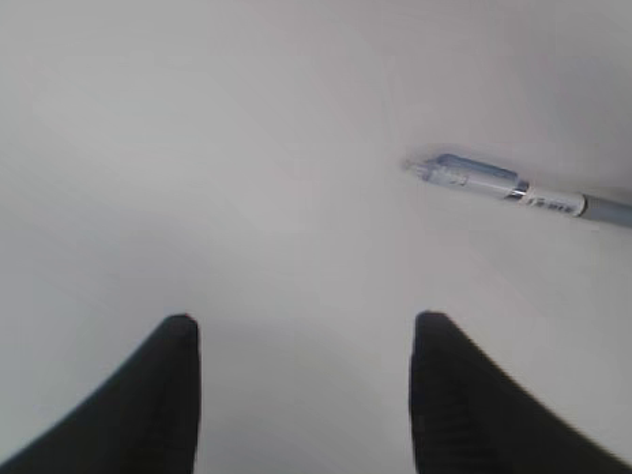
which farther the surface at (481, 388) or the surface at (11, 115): surface at (11, 115)
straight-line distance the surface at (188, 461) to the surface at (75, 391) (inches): 7.3
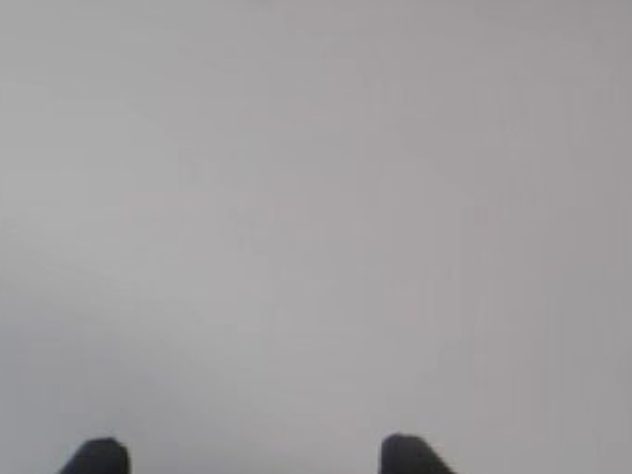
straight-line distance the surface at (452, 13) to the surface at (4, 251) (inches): 6.3
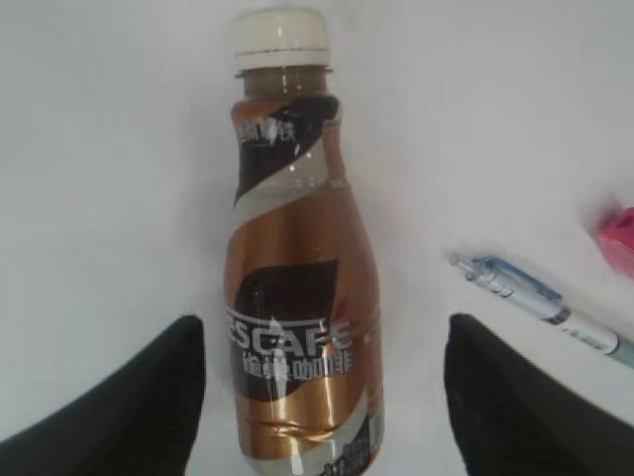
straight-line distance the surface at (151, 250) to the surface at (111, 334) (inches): 1.6
